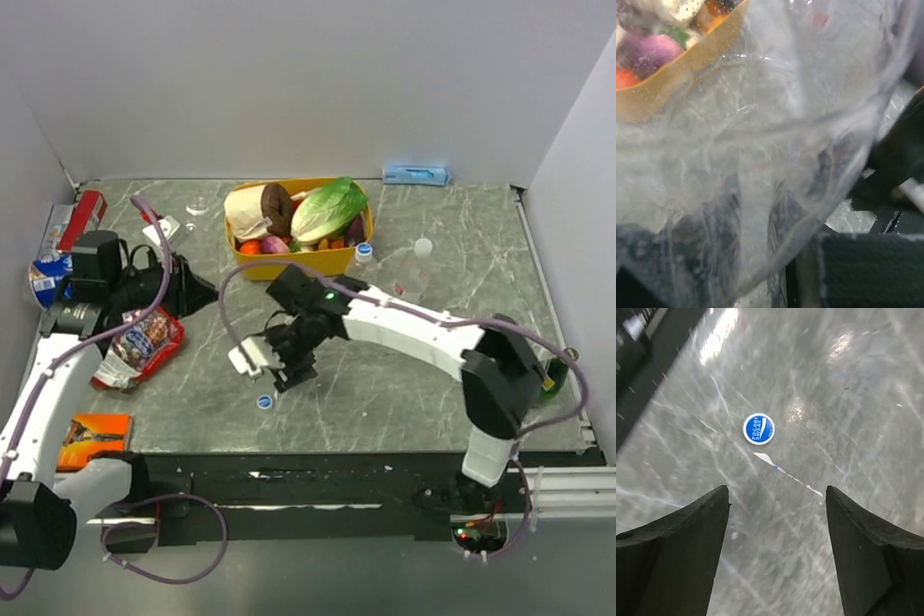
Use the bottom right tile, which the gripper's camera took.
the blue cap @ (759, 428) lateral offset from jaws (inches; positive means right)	-0.7
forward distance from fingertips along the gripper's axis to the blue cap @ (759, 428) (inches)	3.5
